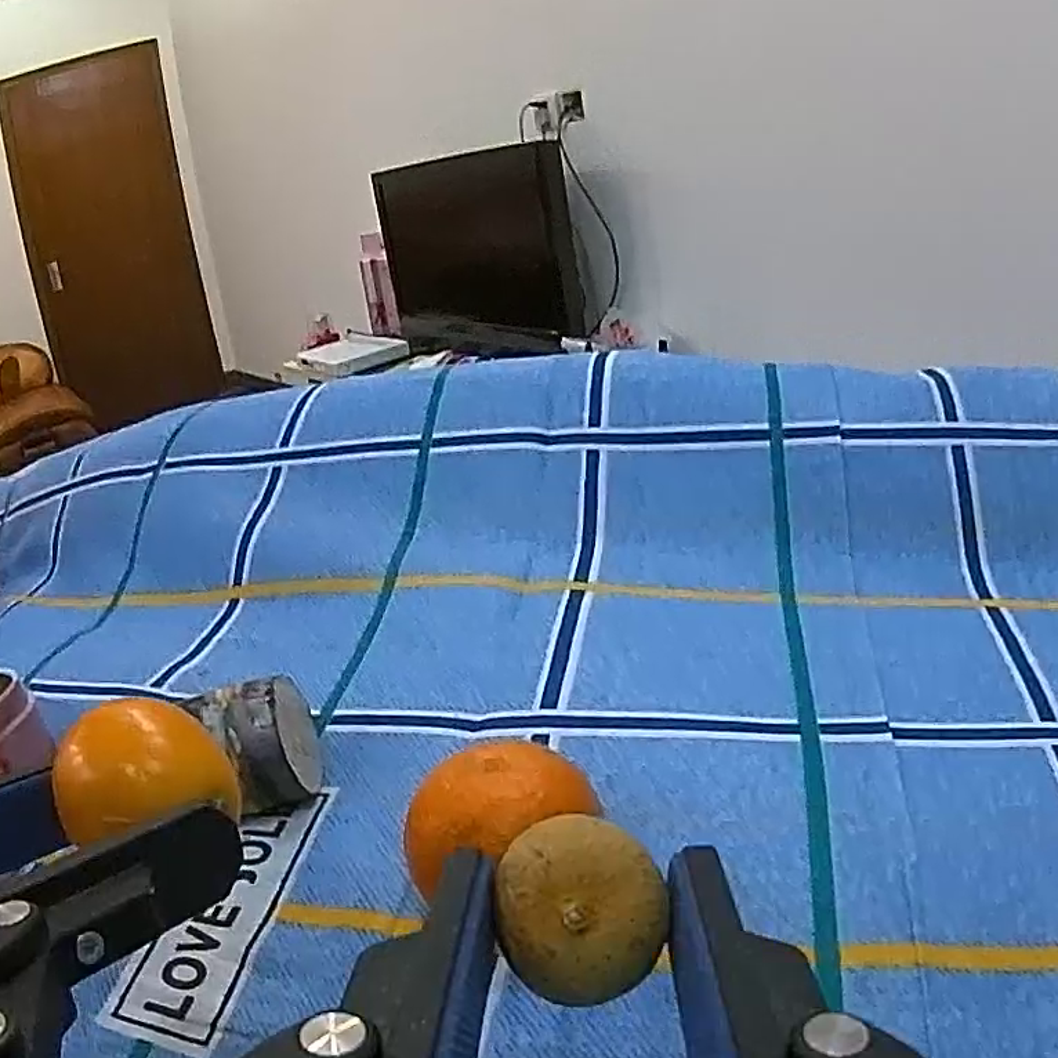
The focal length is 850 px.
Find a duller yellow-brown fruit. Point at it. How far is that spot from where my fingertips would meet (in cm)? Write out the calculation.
Where the fingertips would meet: pixel (581, 889), depth ≈ 12.9 cm
Duller yellow-brown fruit: pixel (582, 909), depth ≈ 10.9 cm
Forward = object depth − fingertip depth = 10.9 − 12.9 = -2.0 cm
Right of the fingertips ≈ 0.0 cm
Down from the fingertips ≈ -0.3 cm
Distance = √(forward² + right² + down²) = √((-2.0)² + 0.0² + (-0.3)²) = 2.0 cm
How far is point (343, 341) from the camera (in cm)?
232.9
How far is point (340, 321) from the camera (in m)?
2.868
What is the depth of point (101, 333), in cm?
363.7
